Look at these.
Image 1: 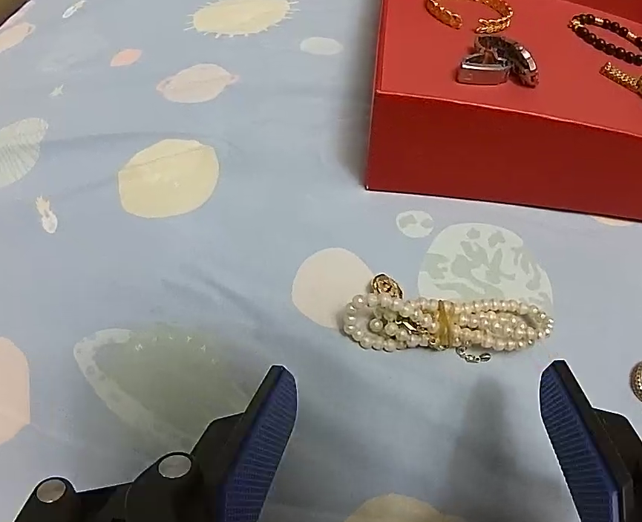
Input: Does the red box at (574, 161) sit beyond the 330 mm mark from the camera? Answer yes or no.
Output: no
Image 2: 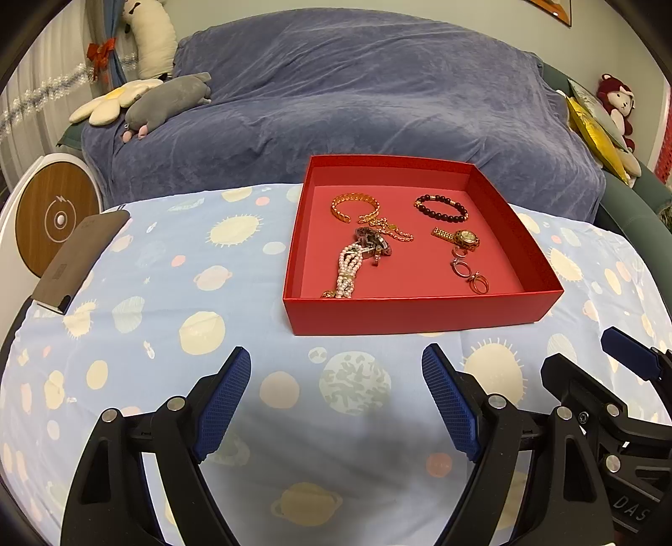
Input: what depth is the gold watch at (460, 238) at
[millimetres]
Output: 262
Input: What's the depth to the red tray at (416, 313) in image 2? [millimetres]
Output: 181
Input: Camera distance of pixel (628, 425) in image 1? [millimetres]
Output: 75
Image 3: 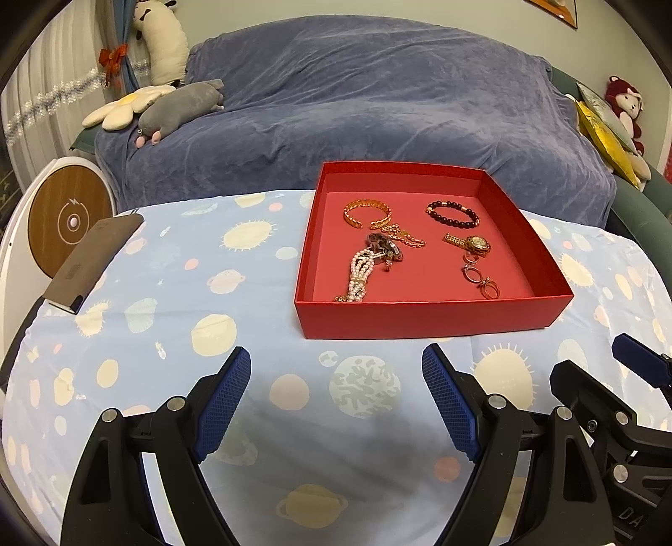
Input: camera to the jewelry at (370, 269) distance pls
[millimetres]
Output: 240
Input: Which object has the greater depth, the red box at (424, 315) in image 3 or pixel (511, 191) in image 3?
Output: pixel (511, 191) in image 3
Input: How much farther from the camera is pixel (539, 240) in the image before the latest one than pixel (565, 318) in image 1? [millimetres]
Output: 141
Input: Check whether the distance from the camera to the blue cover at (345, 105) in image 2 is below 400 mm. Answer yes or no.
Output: no
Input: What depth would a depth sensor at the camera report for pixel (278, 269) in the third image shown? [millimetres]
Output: 259
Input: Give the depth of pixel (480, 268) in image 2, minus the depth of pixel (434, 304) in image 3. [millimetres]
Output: 83
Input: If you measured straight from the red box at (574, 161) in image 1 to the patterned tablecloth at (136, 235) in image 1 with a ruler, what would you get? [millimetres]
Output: 170
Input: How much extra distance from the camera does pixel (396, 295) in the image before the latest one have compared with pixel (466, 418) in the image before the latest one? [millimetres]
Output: 165
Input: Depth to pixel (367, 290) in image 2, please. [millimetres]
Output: 235
